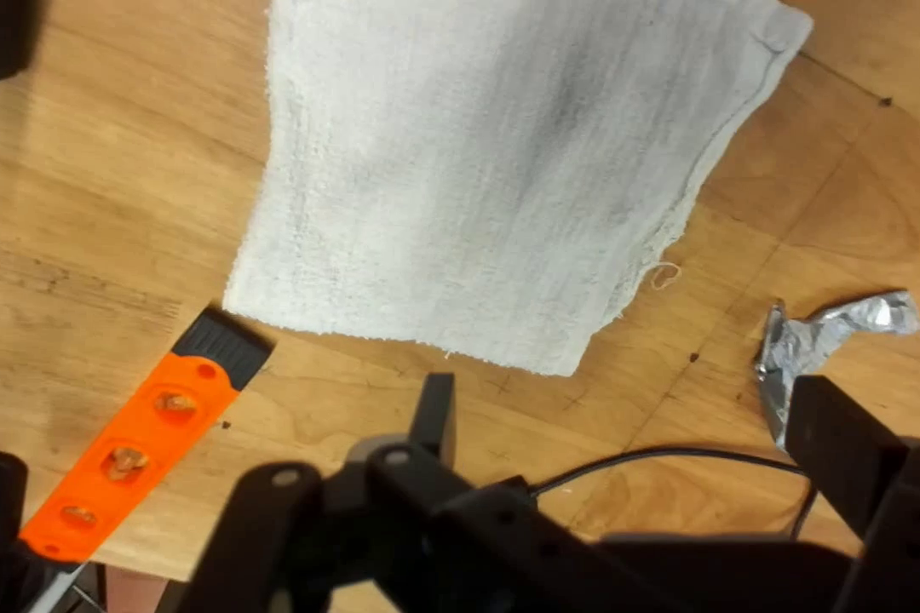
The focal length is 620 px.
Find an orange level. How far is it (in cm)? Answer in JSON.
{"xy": [217, 356], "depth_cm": 31.4}
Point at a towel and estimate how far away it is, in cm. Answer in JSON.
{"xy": [505, 128], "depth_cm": 27.7}
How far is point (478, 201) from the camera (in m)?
0.29
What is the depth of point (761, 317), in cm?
33.7
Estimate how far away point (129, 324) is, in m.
0.32
